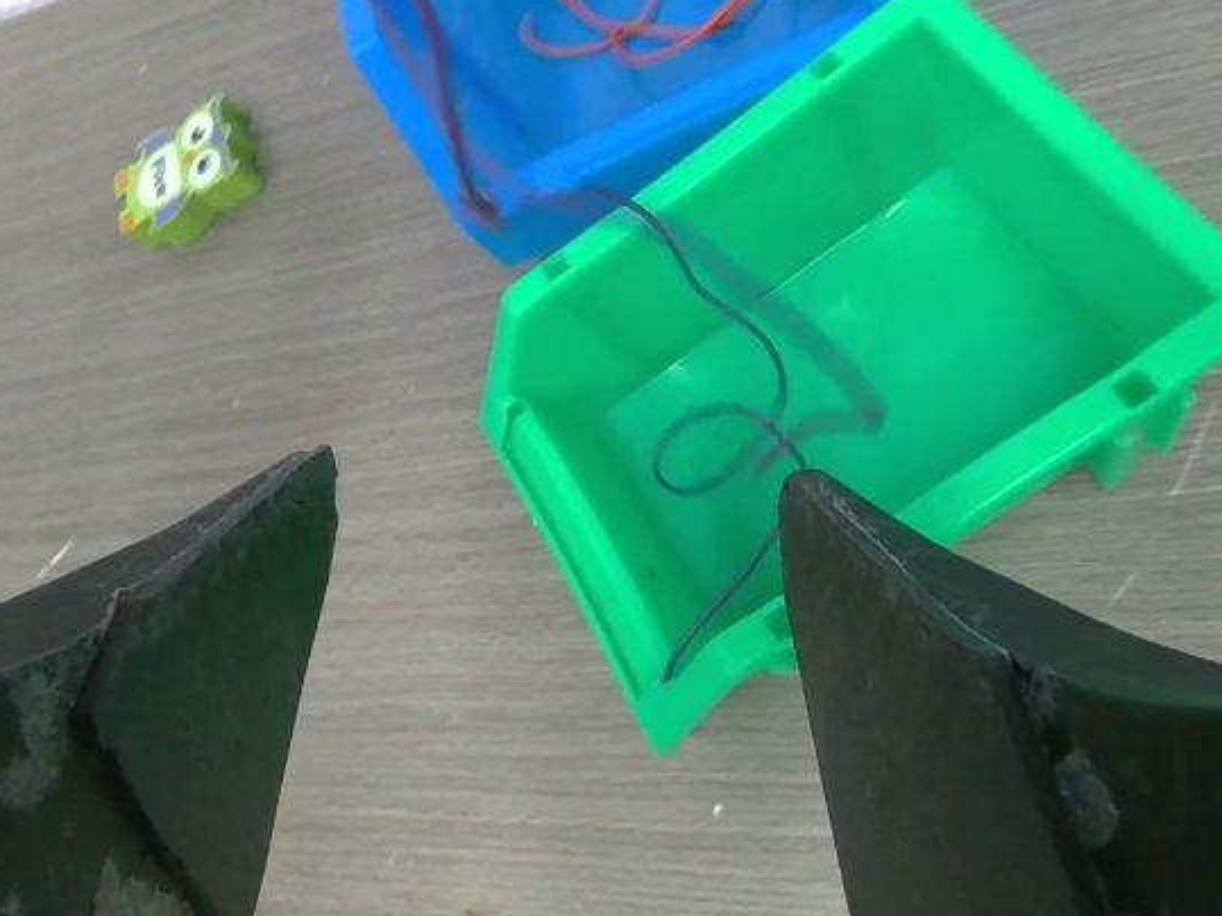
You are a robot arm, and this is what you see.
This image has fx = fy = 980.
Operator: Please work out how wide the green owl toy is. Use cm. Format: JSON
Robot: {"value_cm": 7.4}
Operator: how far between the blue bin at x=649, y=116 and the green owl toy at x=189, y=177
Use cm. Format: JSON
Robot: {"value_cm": 24.1}
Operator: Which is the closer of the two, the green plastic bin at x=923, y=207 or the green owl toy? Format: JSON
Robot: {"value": "green plastic bin"}
